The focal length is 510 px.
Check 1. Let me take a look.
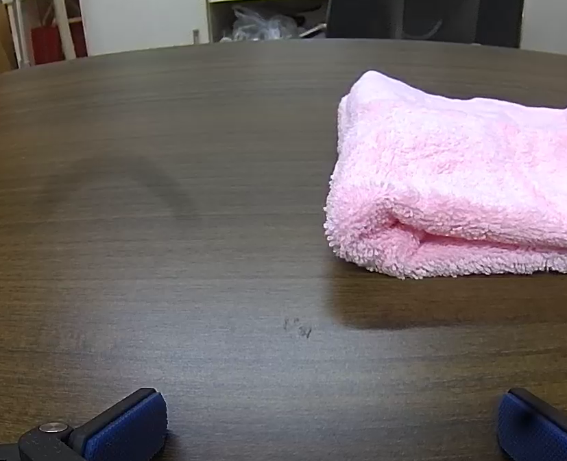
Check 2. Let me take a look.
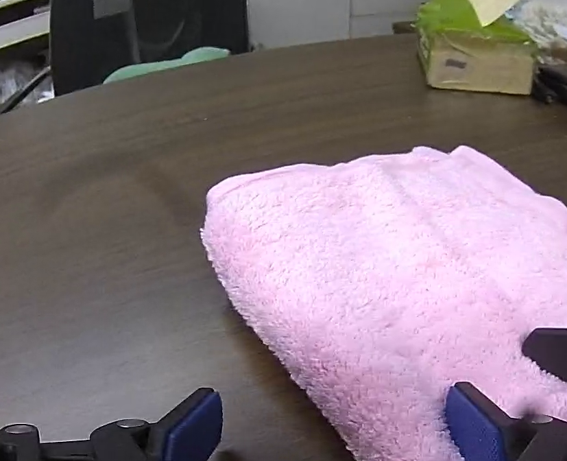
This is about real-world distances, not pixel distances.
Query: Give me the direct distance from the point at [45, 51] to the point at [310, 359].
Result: approximately 158.0 cm
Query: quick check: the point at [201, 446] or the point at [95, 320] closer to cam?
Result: the point at [201, 446]
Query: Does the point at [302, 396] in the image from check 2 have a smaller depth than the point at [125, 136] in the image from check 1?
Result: yep
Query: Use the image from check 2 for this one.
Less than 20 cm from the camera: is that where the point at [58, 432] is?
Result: yep
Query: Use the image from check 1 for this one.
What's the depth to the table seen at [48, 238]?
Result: approximately 24.1 cm
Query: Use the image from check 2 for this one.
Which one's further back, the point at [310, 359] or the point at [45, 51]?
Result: the point at [45, 51]
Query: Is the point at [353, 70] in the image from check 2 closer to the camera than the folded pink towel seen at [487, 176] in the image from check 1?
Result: nope
